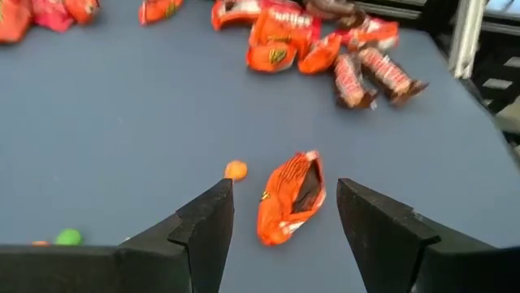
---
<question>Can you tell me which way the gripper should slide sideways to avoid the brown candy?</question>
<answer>Left.</answer>
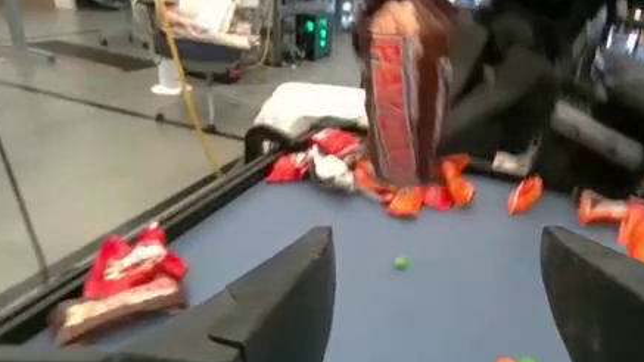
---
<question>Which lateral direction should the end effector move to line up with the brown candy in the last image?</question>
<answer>Left.</answer>
